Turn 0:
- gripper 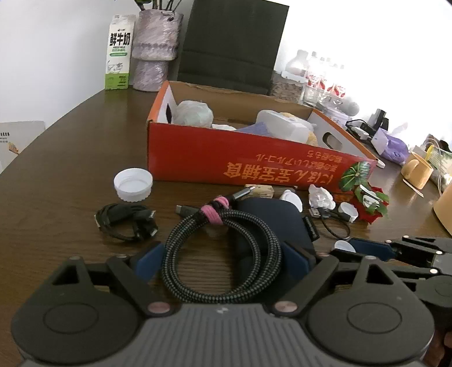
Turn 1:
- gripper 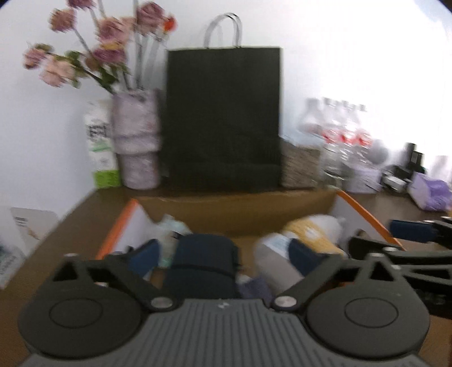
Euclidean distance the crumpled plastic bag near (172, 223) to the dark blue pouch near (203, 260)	7.9 centimetres
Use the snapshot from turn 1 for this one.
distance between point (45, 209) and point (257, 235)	88.8 centimetres
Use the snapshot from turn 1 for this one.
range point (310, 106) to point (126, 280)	58.3 centimetres
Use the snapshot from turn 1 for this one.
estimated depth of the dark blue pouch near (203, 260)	19.8 centimetres
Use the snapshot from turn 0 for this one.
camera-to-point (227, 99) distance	41.1 centimetres
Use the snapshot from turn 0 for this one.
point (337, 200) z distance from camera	27.8 centimetres
